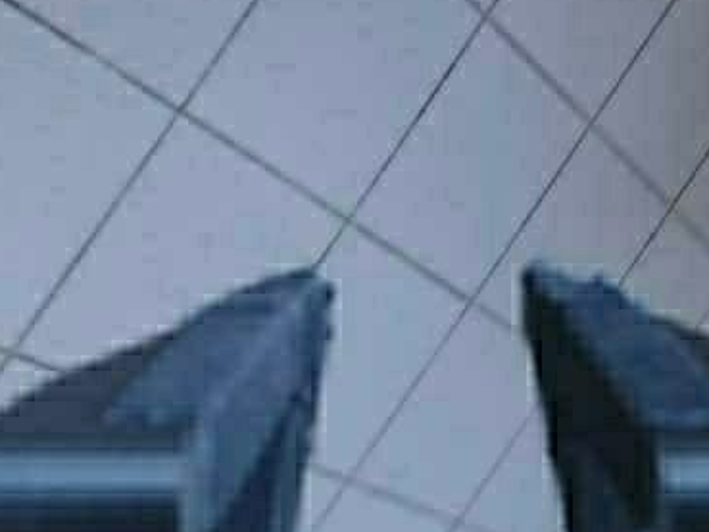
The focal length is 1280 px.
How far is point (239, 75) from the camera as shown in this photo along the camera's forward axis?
1.26m

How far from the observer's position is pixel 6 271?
118.5 cm

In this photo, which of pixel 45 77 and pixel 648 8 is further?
pixel 648 8

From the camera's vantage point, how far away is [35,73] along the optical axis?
44.17 inches

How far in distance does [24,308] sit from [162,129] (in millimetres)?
210

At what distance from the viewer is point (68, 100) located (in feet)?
3.78

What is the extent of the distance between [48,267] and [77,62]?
0.20m

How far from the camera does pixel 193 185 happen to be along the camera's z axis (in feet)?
4.18

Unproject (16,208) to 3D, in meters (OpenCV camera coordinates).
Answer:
(-0.300, -0.052, 1.165)

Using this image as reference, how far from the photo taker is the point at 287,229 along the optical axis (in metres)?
1.38

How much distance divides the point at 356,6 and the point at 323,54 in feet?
0.20

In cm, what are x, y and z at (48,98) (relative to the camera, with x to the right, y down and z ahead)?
(-26.6, -14.7, 114.0)

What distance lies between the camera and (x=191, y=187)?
1275mm

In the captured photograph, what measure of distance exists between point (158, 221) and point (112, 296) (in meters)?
0.09

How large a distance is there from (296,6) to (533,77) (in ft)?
1.20

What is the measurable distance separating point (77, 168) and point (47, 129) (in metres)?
0.05

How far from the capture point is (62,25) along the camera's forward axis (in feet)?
3.66

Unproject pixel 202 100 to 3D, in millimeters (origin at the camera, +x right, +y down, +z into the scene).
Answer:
(-145, -159, 1241)

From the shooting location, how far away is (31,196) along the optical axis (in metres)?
1.17
